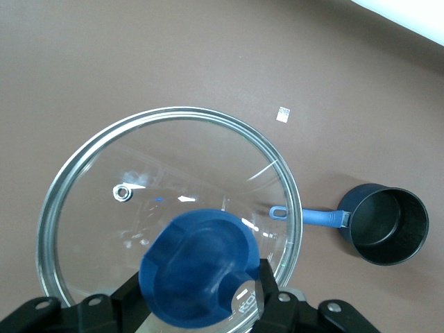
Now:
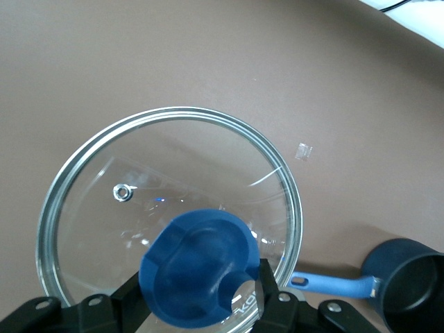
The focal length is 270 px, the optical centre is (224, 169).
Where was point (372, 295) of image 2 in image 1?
[343, 225]
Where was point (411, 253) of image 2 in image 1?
[373, 190]
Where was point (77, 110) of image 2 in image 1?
[97, 90]
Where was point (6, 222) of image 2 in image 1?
[46, 183]
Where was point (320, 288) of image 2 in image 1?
hidden
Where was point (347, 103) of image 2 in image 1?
[317, 72]
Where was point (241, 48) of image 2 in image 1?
[227, 31]
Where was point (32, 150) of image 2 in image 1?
[64, 124]
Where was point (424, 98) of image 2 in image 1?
[382, 64]
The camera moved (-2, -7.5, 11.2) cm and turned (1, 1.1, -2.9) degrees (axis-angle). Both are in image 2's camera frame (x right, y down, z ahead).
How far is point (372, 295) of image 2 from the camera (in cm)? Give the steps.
Match in image 1: (343, 225)
Lens distortion: small
Corrected for the turn = (343, 225) rotated by (-1, -1.1, 2.9) degrees = (334, 235)
Shift in y = 235 - 295 = -60 px
Pixels from centre = 235 - 169 = 66 px
Depth = (focal length × move down - pixels from centre × move ahead) / shift = (270 × (-7.5) - 66 × 11.2) / (-60) = (-2025 - 739.2) / (-60) = -2764.2 / (-60) = 46.1 cm
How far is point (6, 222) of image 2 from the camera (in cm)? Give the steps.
Match in image 1: (46, 183)
Lens distortion: small
Corrected for the turn = (46, 183) rotated by (-1, -1.1, 2.9) degrees = (38, 179)
Shift in y = 179 - 222 = -43 px
Pixels from centre = 179 - 169 = 10 px
Depth = (focal length × move down - pixels from centre × move ahead) / shift = (270 × (-7.5) - 10 × 11.2) / (-43) = (-2025 - 112) / (-43) = -2137 / (-43) = 49.7 cm
